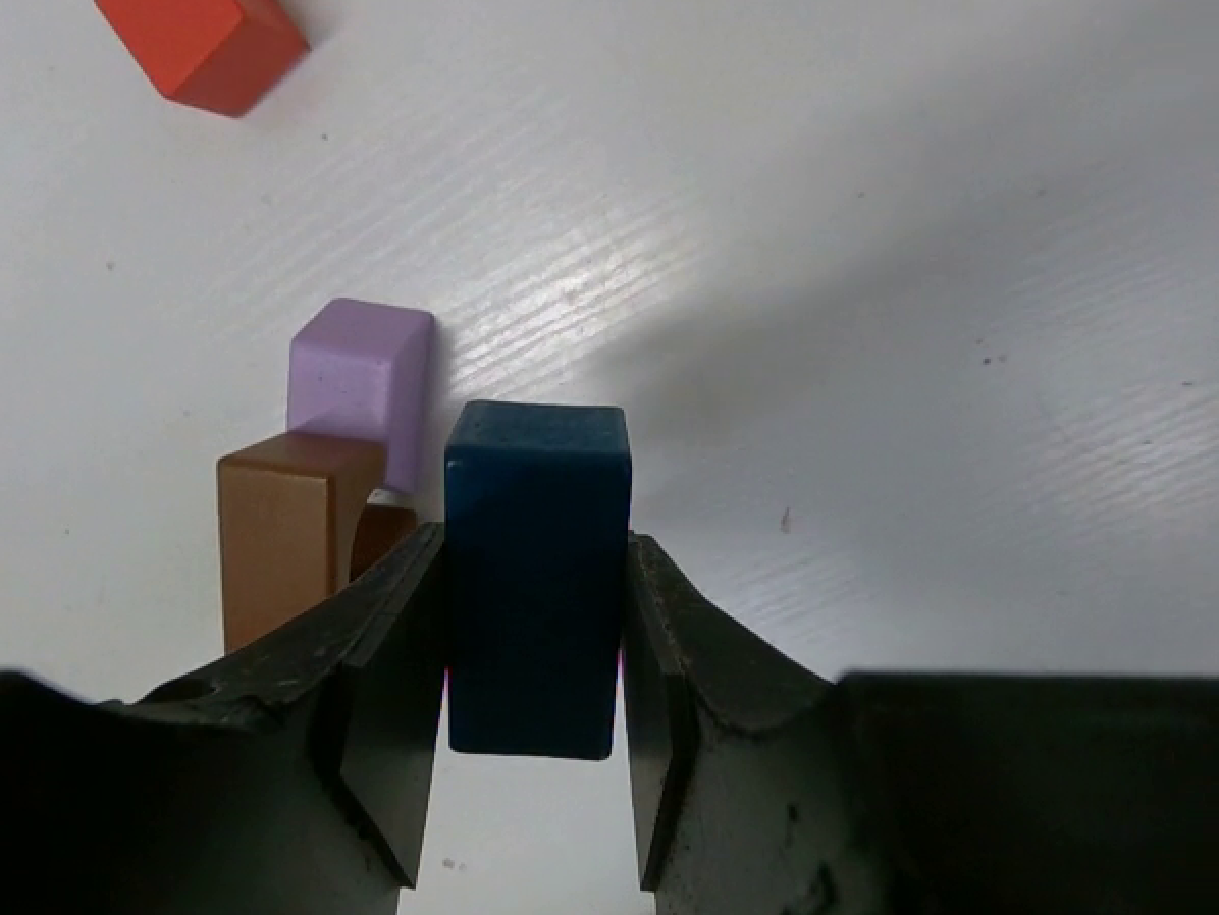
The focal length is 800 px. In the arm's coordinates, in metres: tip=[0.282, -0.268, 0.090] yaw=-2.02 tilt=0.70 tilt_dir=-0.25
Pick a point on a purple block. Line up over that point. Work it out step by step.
Purple block: pixel (359, 357)
Going straight down, the gripper lands at: (534, 547)
Offset right in the picture ≈ -0.055 m
Offset up in the picture ≈ 0.030 m
Picture right, in the arm's axes = (cos(yaw), sin(yaw)) = (cos(-2.02), sin(-2.02)) = (-0.434, -0.901)
Picture up, in the arm's axes = (-sin(yaw), cos(yaw)) = (0.901, -0.434)
Move = offset right * picture right + offset up * picture up = -0.055 * (-0.434, -0.901) + 0.030 * (0.901, -0.434) = (0.051, 0.037) m
Goal = tip + move = (0.282, -0.268) + (0.051, 0.037) = (0.333, -0.231) m
Length of the move = sqrt(0.051^2 + 0.037^2) = 0.063 m
Already lined up (within 0.02 m)? 0.063 >= 0.02, so no
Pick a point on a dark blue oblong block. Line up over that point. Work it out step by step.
Dark blue oblong block: pixel (537, 475)
Going straight down, the gripper lands at: (534, 547)
Offset right in the picture ≈ 0.005 m
Offset up in the picture ≈ 0.018 m
Picture right, in the arm's axes = (cos(yaw), sin(yaw)) = (cos(-2.02), sin(-2.02)) = (-0.434, -0.901)
Picture up, in the arm's axes = (-sin(yaw), cos(yaw)) = (0.901, -0.434)
Move = offset right * picture right + offset up * picture up = 0.005 * (-0.434, -0.901) + 0.018 * (0.901, -0.434) = (0.014, -0.012) m
Goal = tip + move = (0.282, -0.268) + (0.014, -0.012) = (0.296, -0.280) m
Length of the move = sqrt(0.014^2 + (-0.012)^2) = 0.018 m
Already lined up (within 0.02 m)? 0.018 < 0.02, so yes
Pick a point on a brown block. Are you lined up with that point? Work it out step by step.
Brown block: pixel (292, 492)
Going straight down, the gripper lands at: (534, 547)
Offset right in the picture ≈ -0.061 m
Offset up in the picture ≈ 0.002 m
Picture right, in the arm's axes = (cos(yaw), sin(yaw)) = (cos(-2.02), sin(-2.02)) = (-0.434, -0.901)
Picture up, in the arm's axes = (-sin(yaw), cos(yaw)) = (0.901, -0.434)
Move = offset right * picture right + offset up * picture up = -0.061 * (-0.434, -0.901) + 0.002 * (0.901, -0.434) = (0.028, 0.054) m
Goal = tip + move = (0.282, -0.268) + (0.028, 0.054) = (0.310, -0.214) m
Length of the move = sqrt(0.028^2 + 0.054^2) = 0.061 m
Lined up (within 0.02 m)? 0.061 >= 0.02, so no
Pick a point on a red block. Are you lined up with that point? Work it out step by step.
Red block: pixel (206, 31)
Going straight down, the gripper lands at: (534, 547)
Offset right in the picture ≈ -0.087 m
Offset up in the picture ≈ 0.106 m
Picture right, in the arm's axes = (cos(yaw), sin(yaw)) = (cos(-2.02), sin(-2.02)) = (-0.434, -0.901)
Picture up, in the arm's axes = (-sin(yaw), cos(yaw)) = (0.901, -0.434)
Move = offset right * picture right + offset up * picture up = -0.087 * (-0.434, -0.901) + 0.106 * (0.901, -0.434) = (0.133, 0.032) m
Goal = tip + move = (0.282, -0.268) + (0.133, 0.032) = (0.415, -0.236) m
Length of the move = sqrt(0.133^2 + 0.032^2) = 0.137 m
Lined up (within 0.02 m)? 0.137 >= 0.02, so no
